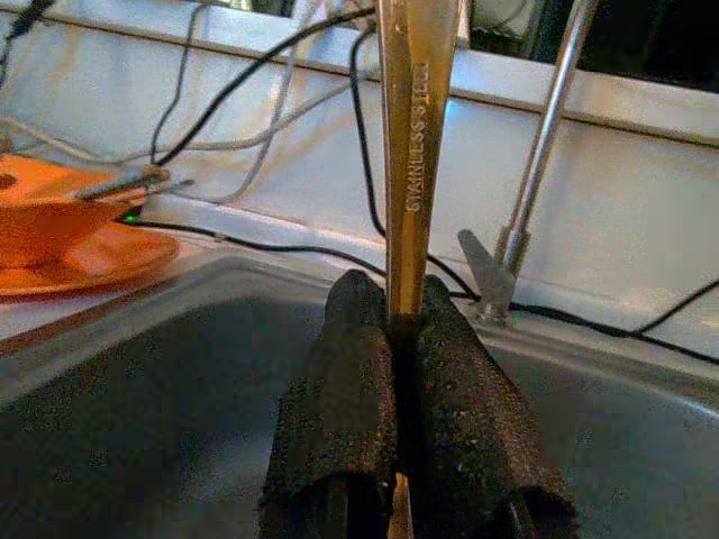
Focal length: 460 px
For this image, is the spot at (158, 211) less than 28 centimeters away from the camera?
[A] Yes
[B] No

[B]

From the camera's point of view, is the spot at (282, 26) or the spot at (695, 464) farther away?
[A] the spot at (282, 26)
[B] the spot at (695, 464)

[A]

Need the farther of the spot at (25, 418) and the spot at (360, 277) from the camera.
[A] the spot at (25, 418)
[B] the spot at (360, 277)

[A]

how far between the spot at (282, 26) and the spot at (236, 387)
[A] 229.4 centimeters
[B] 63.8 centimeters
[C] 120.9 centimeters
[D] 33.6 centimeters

[D]

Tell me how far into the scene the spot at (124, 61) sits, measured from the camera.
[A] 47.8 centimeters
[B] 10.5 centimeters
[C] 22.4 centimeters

[A]

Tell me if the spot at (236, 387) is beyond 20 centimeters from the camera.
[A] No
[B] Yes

[B]

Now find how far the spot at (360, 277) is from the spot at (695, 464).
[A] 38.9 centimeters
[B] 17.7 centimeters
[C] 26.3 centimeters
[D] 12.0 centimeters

[A]

